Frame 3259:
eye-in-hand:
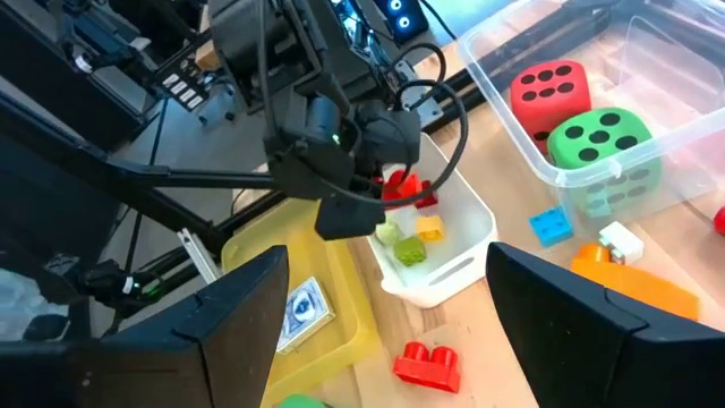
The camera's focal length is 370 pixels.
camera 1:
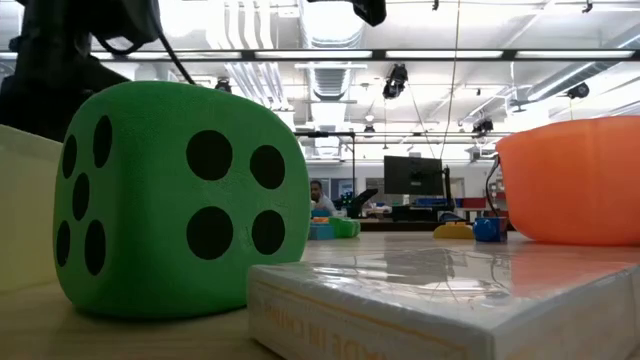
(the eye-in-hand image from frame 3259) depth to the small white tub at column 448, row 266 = 37.6 cm.
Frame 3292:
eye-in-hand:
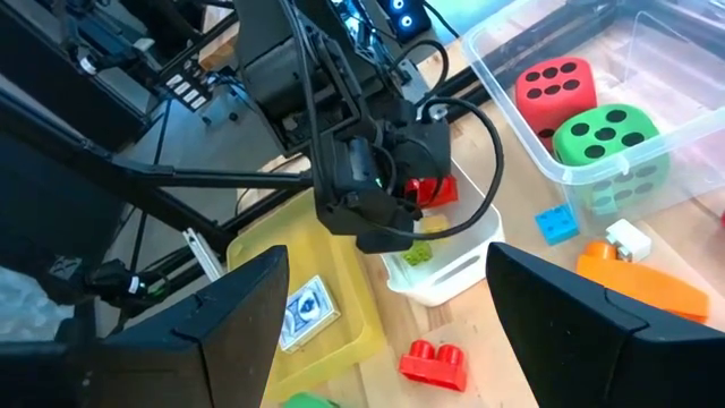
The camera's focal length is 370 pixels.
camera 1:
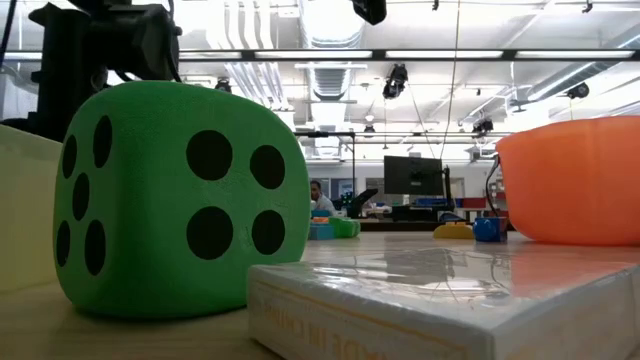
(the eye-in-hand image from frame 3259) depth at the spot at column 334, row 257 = 54.4 cm.
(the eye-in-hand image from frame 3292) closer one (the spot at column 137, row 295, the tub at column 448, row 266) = The tub at column 448, row 266.
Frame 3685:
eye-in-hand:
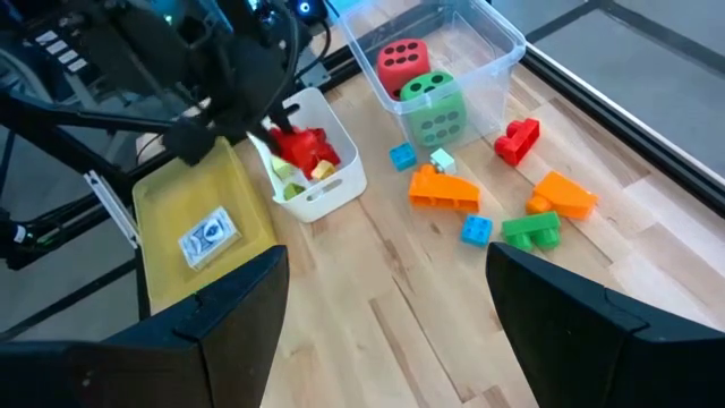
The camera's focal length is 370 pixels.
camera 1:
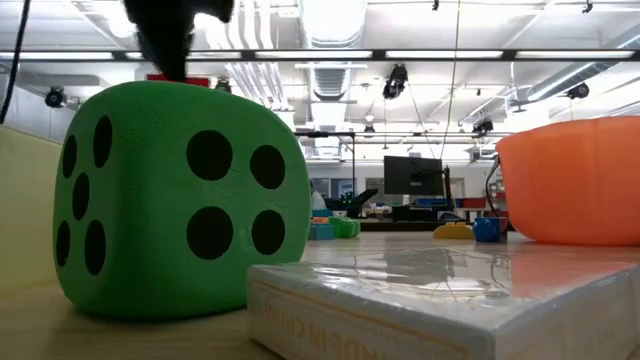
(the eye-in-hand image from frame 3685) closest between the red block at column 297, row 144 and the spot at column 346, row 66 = The red block at column 297, row 144.
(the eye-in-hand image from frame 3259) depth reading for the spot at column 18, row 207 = 239.5 cm.
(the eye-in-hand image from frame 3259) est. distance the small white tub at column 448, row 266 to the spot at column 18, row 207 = 308.2 cm.
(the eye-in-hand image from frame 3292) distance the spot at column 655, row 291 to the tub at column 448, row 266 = 17.6 cm.
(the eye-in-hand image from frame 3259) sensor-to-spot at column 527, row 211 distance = 44.2 cm.
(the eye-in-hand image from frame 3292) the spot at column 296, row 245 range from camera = 60.8 cm.
